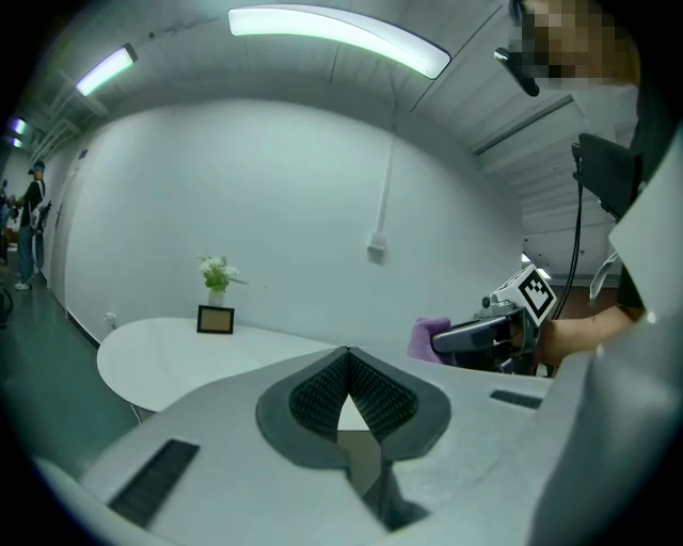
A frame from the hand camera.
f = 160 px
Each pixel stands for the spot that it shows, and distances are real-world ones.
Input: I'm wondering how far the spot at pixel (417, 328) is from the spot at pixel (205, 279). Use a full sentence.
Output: A string stretched from the spot at pixel (205, 279) to the spot at pixel (417, 328) would measure 0.732 m.
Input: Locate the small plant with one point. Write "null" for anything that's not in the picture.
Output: (217, 275)
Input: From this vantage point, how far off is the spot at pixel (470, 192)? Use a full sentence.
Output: From where the picture was taken, the spot at pixel (470, 192) is about 1.088 m away.
